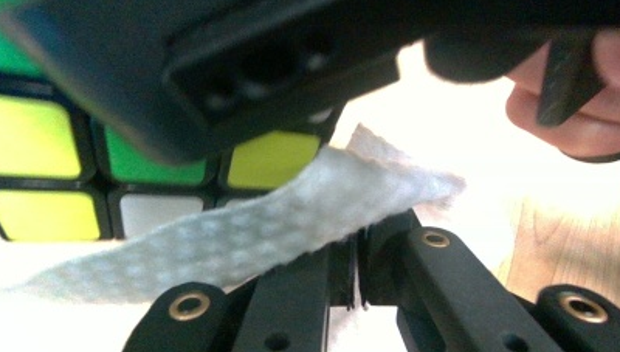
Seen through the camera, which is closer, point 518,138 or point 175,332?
point 175,332

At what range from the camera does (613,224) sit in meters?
0.200

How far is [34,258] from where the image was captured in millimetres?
139

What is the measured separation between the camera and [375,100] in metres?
0.239

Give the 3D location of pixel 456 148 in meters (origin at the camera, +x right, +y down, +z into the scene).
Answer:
(0.097, -0.018, 0.220)

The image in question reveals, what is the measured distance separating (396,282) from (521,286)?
12.9cm

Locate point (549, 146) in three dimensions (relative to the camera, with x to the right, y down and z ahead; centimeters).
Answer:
(17.3, -2.1, 23.7)

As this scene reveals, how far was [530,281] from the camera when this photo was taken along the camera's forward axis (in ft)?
0.552

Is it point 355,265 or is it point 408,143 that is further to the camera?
point 408,143

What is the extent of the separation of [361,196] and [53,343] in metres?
0.127

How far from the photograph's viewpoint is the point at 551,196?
8.17 inches

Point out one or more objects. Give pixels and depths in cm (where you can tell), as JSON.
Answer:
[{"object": "white wipe", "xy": [245, 238], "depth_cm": 7.6}, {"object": "cube", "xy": [59, 168]}]

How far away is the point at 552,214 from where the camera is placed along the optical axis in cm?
19.8

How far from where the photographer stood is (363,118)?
0.226 m

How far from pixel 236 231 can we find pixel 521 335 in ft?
0.185

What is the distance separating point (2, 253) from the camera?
0.139 meters

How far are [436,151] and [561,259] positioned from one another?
0.091m

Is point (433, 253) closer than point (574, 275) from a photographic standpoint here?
Yes
